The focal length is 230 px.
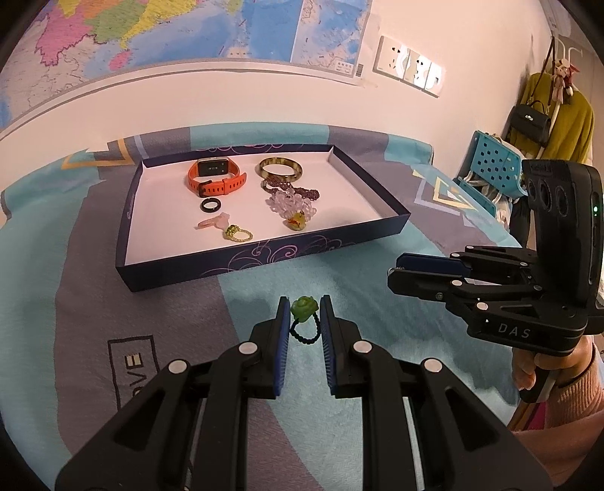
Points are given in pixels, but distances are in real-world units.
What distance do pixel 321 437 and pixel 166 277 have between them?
15.9 centimetres

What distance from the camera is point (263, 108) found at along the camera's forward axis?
1.127 feet

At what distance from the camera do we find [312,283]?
0.20 m

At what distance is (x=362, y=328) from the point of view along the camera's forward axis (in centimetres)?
17.2

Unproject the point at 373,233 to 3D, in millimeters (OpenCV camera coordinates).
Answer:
(75, -12, 240)

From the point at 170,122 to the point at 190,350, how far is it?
1.092 feet

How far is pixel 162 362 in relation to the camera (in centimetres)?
12.1

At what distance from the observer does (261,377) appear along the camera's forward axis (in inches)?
2.71

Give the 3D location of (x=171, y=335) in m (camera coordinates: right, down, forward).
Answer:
(-0.093, 0.065, 0.137)

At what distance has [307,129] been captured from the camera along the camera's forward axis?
15.35 inches

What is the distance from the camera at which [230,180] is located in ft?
0.82

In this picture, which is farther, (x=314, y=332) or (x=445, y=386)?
(x=314, y=332)

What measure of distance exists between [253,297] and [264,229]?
3.09 inches

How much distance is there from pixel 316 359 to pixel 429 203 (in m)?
0.32

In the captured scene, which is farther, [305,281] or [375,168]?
[375,168]

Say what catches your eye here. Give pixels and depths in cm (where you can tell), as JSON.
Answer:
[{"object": "dark blue shallow box", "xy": [264, 257], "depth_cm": 19.1}, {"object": "mustard garment", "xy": [572, 125]}, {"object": "black beaded band", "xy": [303, 316]}]

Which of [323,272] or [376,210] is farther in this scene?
[376,210]

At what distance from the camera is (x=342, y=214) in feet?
0.90
